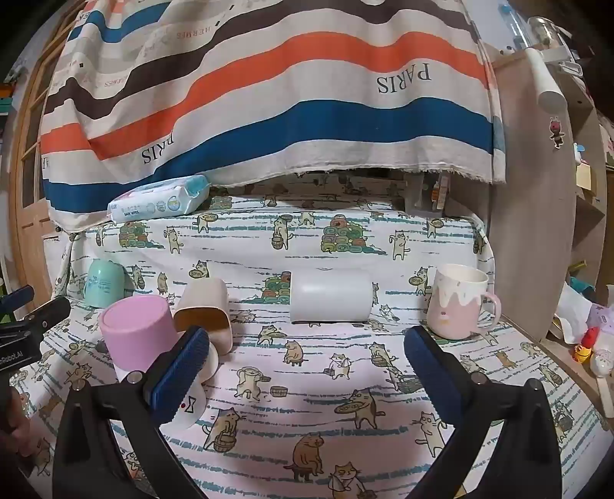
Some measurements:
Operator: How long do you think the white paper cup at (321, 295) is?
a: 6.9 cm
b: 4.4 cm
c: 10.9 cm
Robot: c
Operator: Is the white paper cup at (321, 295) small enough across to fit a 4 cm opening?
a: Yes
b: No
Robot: b
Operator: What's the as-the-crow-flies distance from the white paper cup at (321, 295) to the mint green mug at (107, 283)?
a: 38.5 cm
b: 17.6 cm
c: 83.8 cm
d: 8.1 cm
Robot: a
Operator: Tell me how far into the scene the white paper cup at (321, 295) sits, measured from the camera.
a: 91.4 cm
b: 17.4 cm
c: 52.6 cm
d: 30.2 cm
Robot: d
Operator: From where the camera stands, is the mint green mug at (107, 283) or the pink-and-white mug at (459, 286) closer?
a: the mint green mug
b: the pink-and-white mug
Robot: b
